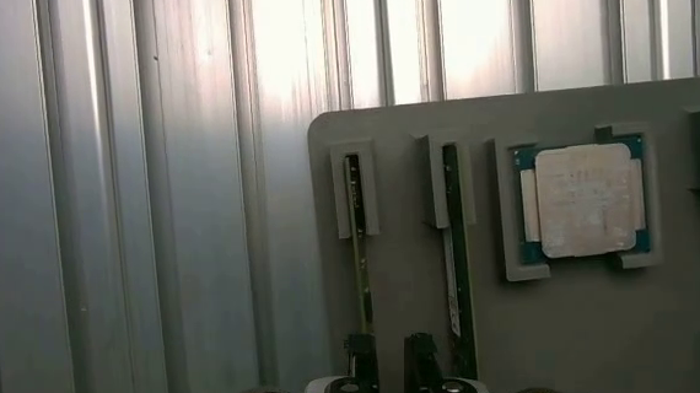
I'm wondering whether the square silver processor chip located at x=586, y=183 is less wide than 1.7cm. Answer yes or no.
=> No.
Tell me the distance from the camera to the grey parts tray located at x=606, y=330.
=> 20.5cm.
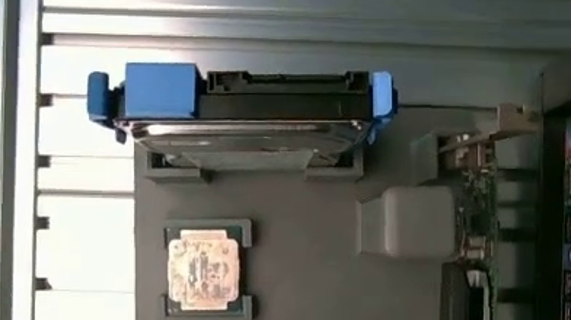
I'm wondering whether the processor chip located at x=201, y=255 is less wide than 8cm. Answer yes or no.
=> Yes.
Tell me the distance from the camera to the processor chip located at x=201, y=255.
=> 35.0cm.
